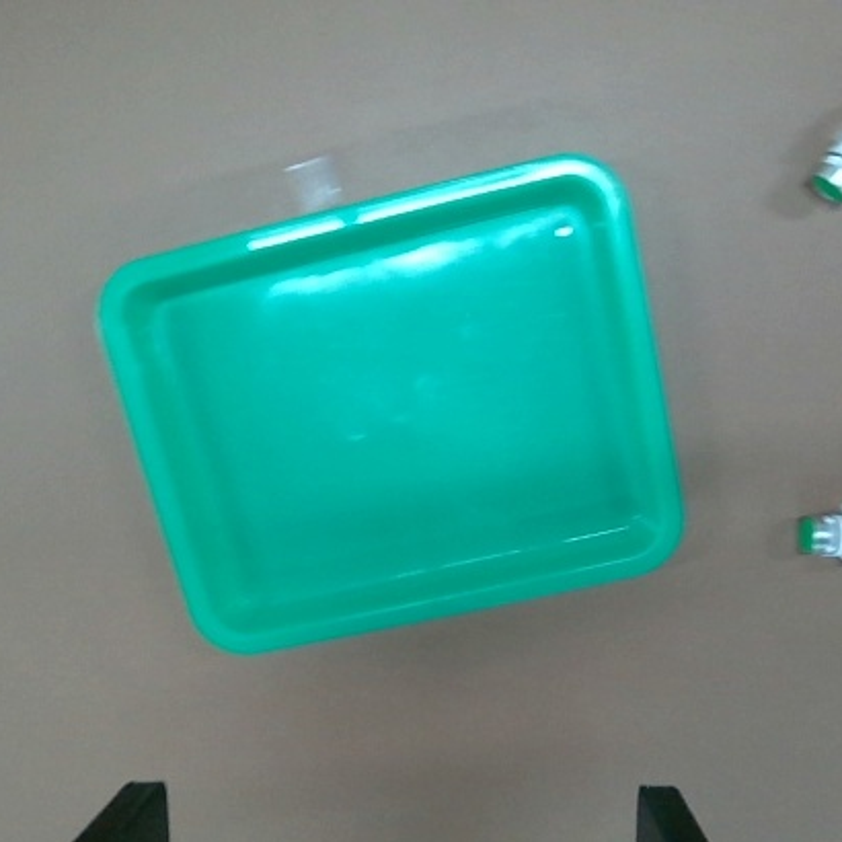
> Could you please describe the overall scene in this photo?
A shallow, empty green tray with rounded corners rests at a slight angle on a plain greyish-brown surface, with a small piece of clear material at its upper edge. Two silvery objects with green ends are partly visible at the right edge. The dark tips of a gripper appear at the bottom corners.
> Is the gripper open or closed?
The gripper is open, as its two jaws are well apart.
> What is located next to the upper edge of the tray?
A small piece of clear material
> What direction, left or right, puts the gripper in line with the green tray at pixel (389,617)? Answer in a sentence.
Compared with the jaws, the green tray at pixel (389,617) is off to the left.
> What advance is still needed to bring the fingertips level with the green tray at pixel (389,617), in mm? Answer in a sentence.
The axial distance from the jaws to the green tray at pixel (389,617) is 392 mm.
